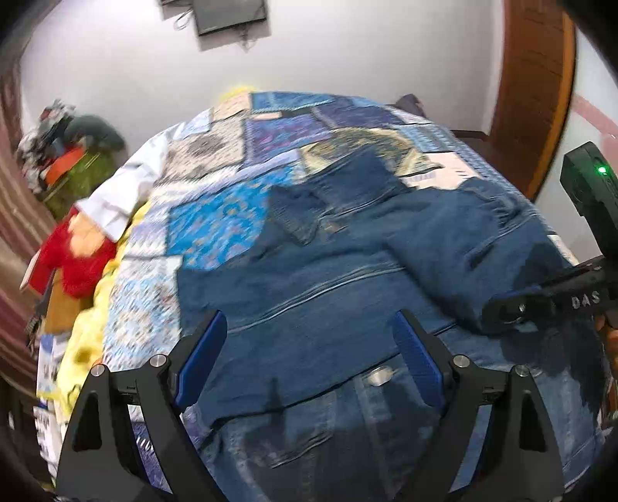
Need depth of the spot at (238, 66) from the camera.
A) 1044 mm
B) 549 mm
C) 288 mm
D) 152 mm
A
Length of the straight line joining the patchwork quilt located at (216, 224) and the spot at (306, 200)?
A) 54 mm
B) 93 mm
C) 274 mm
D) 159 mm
D
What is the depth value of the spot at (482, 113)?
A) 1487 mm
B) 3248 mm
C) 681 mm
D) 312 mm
A
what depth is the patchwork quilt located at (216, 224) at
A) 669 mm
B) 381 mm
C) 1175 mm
B
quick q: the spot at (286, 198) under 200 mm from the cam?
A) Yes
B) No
B
